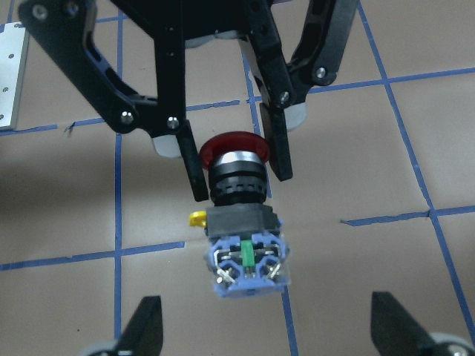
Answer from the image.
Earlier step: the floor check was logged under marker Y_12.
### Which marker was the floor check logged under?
The floor check was logged under marker Y_12.

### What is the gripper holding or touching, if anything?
A dark, red-rimmed object with a pale end

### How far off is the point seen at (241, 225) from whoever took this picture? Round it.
It's roughly 0.14 m from the lens.

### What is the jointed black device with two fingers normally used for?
Gripping and picking up objects

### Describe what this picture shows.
A dark robotic gripper is over a beige tiled floor with blue grout lines, with a dark object with a red rim and a light, blue-marked end between its fingers.

